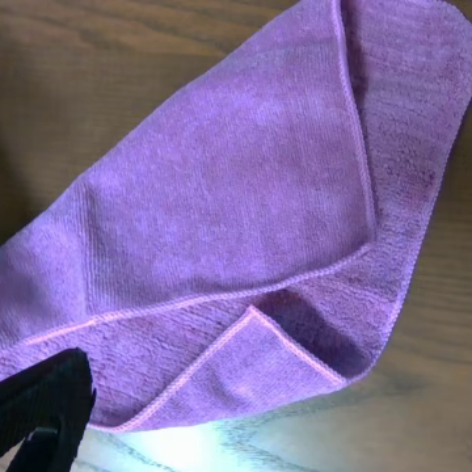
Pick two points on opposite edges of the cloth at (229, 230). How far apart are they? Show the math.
Physical span ~ 18.7 cm
Opposite edges: (139, 126), (357, 377)
Span in pixels = sqrt((357 - 139)**2 + (377 - 126)**2) = 332 px
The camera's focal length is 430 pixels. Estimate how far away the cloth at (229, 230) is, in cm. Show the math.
Distance = focal length * physical span / span in pixels = 430 * 18.7 / 332 = 24.2 cm
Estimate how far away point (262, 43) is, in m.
0.244
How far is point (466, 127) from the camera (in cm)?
24.5
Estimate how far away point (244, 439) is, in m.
0.242
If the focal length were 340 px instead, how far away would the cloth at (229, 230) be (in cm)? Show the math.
Distance = focal length * physical span / span in pixels = 340 * 18.7 / 332 = 19.2 cm
